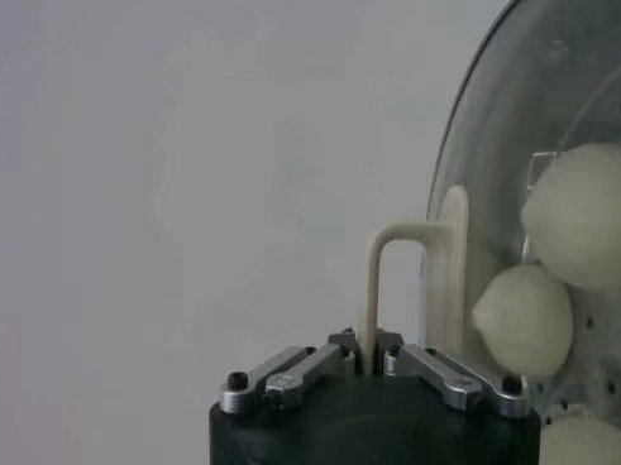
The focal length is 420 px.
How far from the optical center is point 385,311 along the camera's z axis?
494 millimetres

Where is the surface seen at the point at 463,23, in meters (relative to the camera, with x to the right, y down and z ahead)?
(0.181, -0.247, 0.475)

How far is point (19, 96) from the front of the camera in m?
0.512

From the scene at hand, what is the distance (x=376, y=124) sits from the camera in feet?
1.596

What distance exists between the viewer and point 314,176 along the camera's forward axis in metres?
0.499

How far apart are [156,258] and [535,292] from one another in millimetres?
420

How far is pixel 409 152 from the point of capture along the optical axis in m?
0.484

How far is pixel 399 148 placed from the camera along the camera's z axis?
486 mm

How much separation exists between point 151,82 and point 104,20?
0.086 meters

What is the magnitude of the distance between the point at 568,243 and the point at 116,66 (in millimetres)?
510

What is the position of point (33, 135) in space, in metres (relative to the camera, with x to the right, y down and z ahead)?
(-0.323, -0.113, 0.514)

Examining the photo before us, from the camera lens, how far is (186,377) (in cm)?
51.2

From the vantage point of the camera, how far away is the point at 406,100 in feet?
1.577

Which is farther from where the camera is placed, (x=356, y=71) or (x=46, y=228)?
(x=46, y=228)

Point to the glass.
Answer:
[492,164]

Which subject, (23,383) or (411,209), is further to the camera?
(23,383)

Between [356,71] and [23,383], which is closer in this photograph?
[356,71]

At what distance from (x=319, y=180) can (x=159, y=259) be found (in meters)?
0.214
